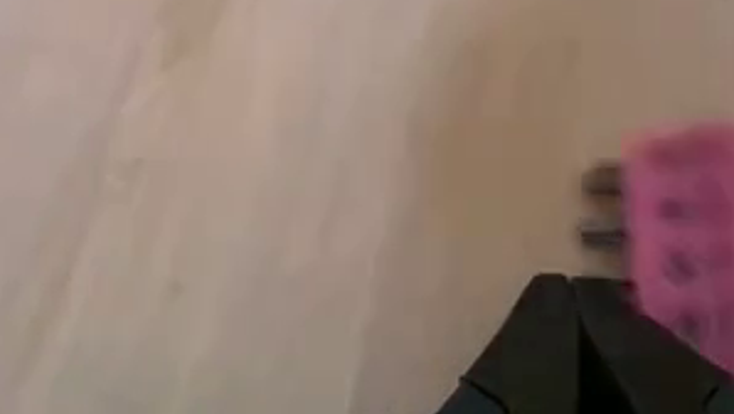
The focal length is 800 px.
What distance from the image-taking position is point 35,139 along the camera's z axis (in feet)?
0.362

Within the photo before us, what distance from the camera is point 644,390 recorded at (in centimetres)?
6.9

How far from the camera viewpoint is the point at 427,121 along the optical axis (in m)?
0.118

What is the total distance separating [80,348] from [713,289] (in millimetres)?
79

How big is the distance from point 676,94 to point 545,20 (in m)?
0.025

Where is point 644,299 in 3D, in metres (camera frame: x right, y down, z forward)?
(0.036, 0.012, 0.100)

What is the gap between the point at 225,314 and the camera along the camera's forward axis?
0.105 meters

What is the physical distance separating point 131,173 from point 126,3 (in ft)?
0.088

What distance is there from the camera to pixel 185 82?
0.117m

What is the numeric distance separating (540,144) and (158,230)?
5.4 cm

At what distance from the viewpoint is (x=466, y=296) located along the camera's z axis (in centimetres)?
10.9

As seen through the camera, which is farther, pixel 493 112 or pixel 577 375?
pixel 493 112

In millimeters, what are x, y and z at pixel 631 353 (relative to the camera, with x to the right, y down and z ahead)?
(26, 15, 77)

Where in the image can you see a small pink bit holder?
(703, 257)

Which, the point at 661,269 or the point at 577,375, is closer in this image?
the point at 577,375

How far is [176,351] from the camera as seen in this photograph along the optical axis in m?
0.103

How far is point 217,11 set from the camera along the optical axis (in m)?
0.122
